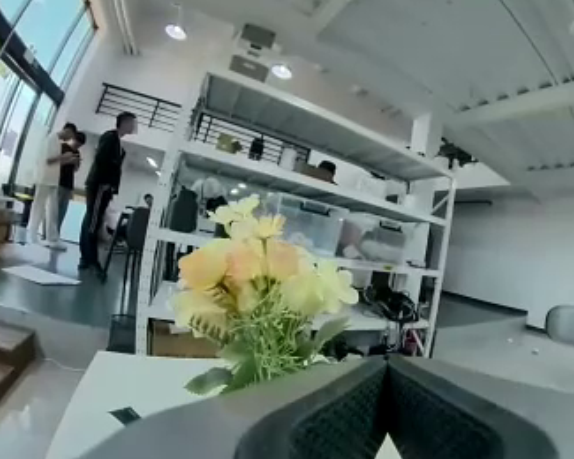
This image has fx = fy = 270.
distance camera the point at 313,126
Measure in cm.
The depth is 168.6 centimetres.
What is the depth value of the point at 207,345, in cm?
Estimated at 140.5 centimetres.
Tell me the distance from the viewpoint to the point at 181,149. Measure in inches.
It's 49.7 inches away.
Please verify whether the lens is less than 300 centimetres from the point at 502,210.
No
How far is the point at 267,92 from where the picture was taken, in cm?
I'd estimate 137.5 centimetres.
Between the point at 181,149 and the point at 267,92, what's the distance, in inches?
It comes to 20.8 inches.
